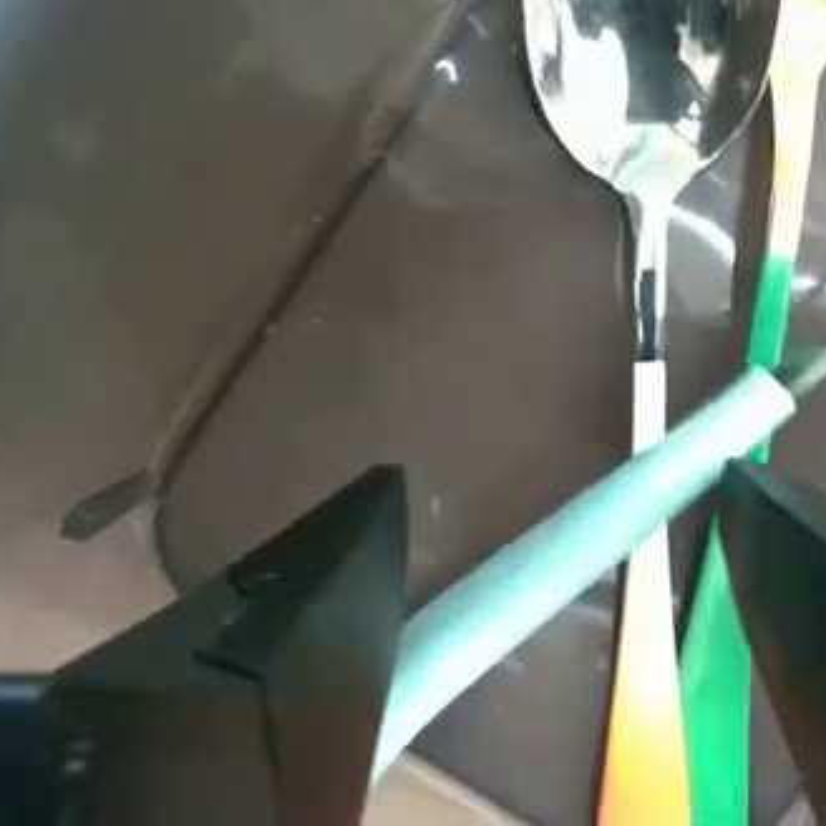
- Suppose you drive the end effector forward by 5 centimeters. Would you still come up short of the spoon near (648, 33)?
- no
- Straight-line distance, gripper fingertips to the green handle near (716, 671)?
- about 4.5 centimeters
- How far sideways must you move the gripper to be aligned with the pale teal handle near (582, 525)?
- 0.1 centimeters right
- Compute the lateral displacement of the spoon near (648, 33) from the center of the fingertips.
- 0.9 centimeters right
